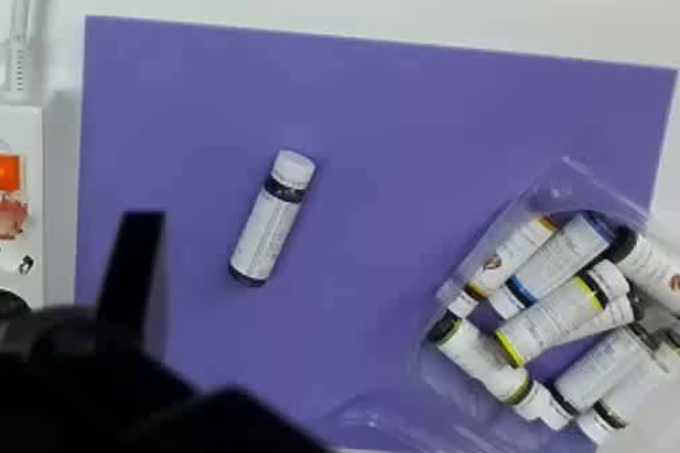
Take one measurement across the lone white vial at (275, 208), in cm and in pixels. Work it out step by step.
True span ≈ 8.0 cm
Opposite edges: (243, 282), (299, 154)
Apparent span = √((299 − 243)² + (282 − 154)²) = 140 px
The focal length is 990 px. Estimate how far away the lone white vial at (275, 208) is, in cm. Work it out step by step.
Distance from the camera = focal length × true span ÷ apparent span = 990 × 8.0 ÷ 140 = 56.6 cm
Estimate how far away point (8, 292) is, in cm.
54.5
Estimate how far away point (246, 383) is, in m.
0.603
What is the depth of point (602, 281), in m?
0.542
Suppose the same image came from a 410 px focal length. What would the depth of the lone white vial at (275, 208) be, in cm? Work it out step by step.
Distance from the camera = focal length × true span ÷ apparent span = 410 × 8.0 ÷ 140 = 23.4 cm
